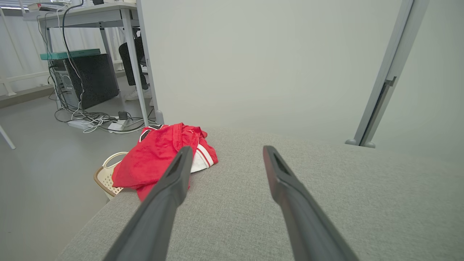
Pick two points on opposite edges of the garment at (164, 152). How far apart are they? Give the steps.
Actual size ≈ 20.2 cm
Edge pixels: (112, 179), (206, 132)
Apparent size = √((206 - 112)² + (179 - 132)²) = 105 px
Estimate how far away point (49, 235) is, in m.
0.629
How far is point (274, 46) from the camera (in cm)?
67.1
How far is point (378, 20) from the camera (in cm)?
53.8
